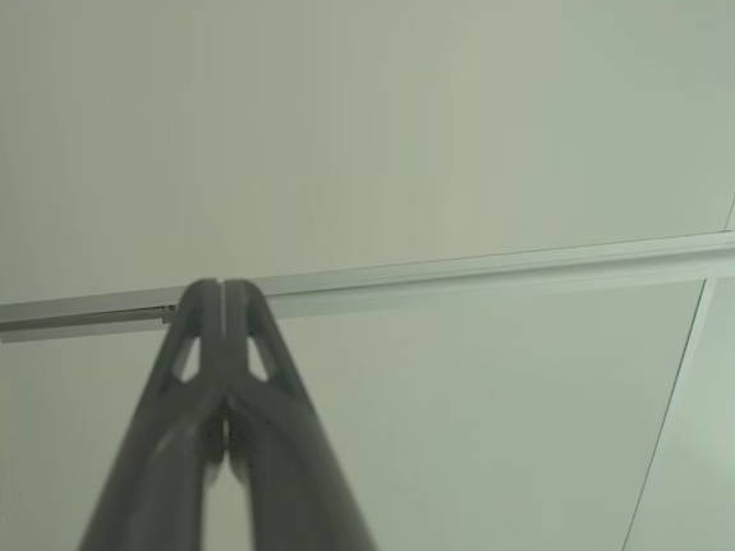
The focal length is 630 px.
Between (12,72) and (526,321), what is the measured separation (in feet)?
2.083

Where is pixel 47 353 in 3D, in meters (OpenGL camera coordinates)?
(-0.362, -0.091, -0.659)

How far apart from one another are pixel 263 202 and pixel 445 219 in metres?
0.199

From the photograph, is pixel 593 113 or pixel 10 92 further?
pixel 593 113

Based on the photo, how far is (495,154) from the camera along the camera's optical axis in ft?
2.223

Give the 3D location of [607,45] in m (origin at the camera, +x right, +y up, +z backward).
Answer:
(0.230, 0.224, -0.649)

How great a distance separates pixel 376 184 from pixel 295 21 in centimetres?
18.4

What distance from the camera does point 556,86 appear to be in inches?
25.90

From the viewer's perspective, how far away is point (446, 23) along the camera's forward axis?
59.7 centimetres

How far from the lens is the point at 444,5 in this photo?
0.588 metres

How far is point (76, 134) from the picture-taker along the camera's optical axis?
1.807ft

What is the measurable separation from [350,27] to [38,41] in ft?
0.937

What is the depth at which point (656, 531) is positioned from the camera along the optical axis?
3.471 ft

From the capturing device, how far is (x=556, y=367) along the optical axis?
2.783ft

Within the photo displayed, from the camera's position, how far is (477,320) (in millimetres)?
795

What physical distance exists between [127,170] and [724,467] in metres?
0.940

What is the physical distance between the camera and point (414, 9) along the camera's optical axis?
584 millimetres

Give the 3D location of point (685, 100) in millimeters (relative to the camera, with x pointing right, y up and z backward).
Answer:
(321, 181, -701)

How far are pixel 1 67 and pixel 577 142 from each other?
0.576m
